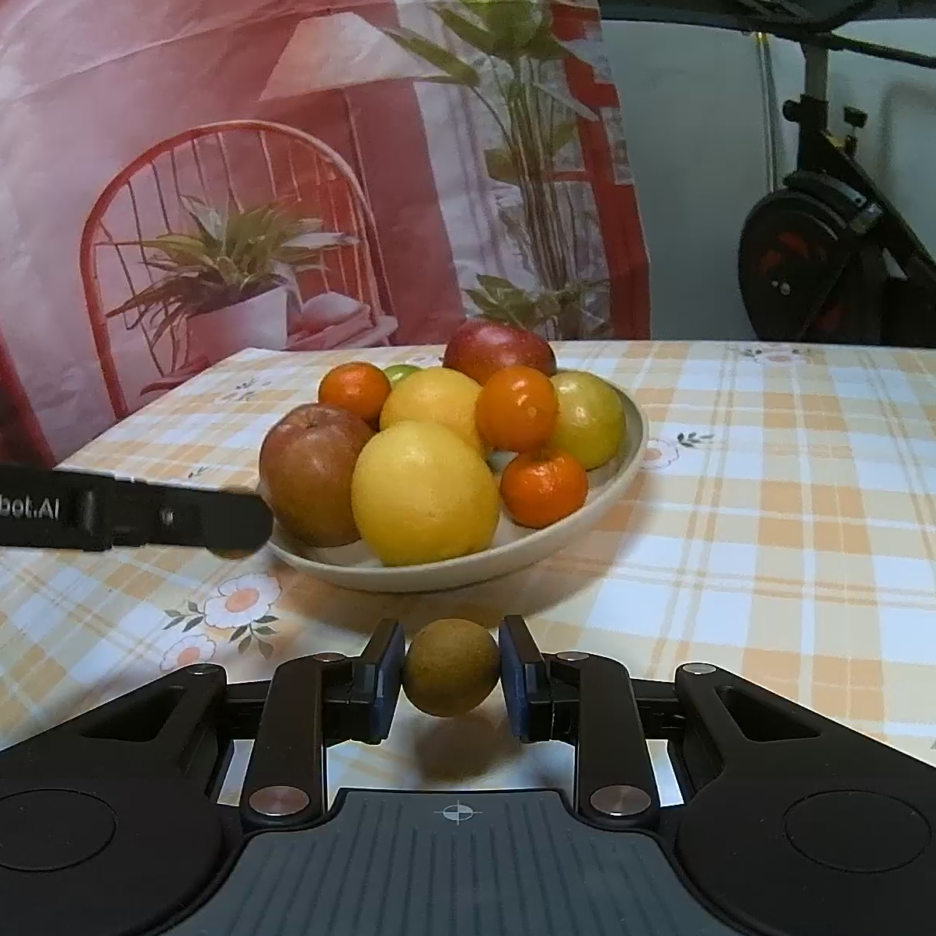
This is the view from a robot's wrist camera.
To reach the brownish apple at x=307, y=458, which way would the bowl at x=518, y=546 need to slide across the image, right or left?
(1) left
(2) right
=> (1) left
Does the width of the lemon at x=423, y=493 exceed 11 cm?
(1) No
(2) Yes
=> (1) No
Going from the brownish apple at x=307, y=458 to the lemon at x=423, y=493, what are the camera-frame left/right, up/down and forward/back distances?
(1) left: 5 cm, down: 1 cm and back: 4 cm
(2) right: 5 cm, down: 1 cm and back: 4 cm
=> (2) right: 5 cm, down: 1 cm and back: 4 cm
